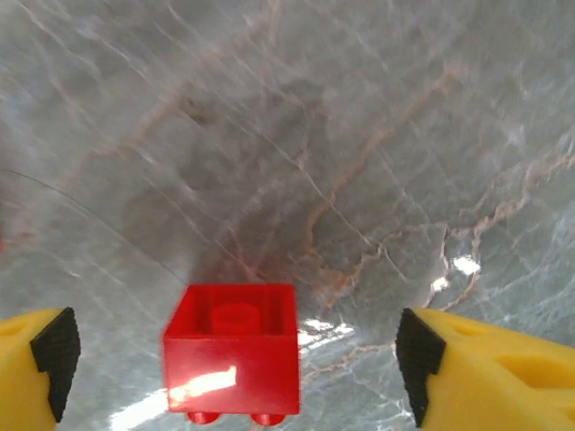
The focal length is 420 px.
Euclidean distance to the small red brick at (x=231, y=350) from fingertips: 0.6 cm.
